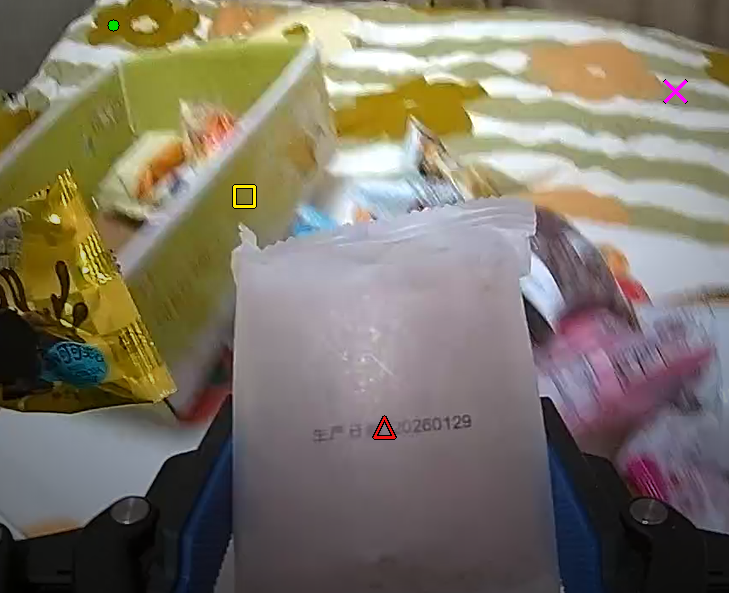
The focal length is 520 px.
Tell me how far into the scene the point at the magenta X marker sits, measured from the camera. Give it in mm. Around 809 millimeters.
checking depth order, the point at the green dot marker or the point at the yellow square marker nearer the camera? That would be the point at the yellow square marker.
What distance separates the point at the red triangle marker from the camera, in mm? Somewhere near 98 millimeters.
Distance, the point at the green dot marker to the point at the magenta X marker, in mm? roughly 1319 millimeters
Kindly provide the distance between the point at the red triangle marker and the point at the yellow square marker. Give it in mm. Looks like 254 millimeters.
